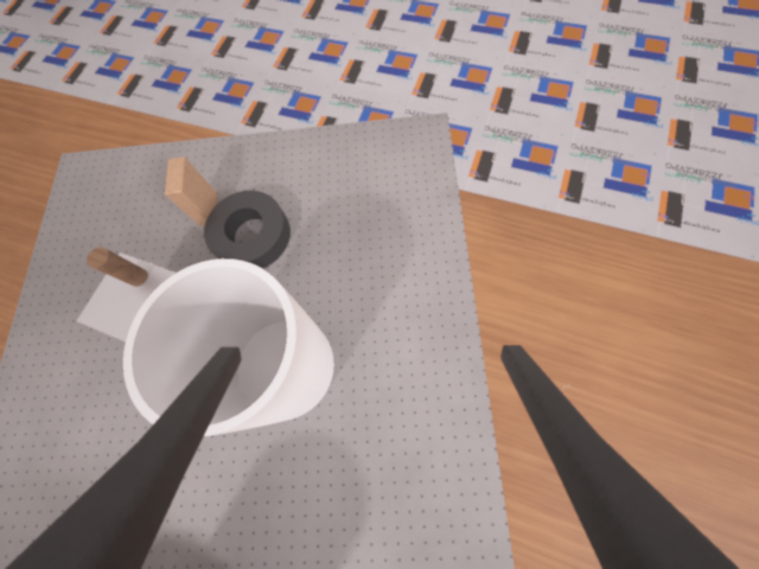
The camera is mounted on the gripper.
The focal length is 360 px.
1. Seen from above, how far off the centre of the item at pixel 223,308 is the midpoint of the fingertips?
83 millimeters.
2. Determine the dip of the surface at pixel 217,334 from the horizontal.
87°.
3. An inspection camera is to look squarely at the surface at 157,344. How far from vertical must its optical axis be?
89°.
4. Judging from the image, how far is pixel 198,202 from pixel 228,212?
23 millimeters.
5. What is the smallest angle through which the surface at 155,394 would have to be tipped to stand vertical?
1°.
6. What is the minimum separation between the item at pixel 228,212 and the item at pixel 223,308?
45 millimeters.
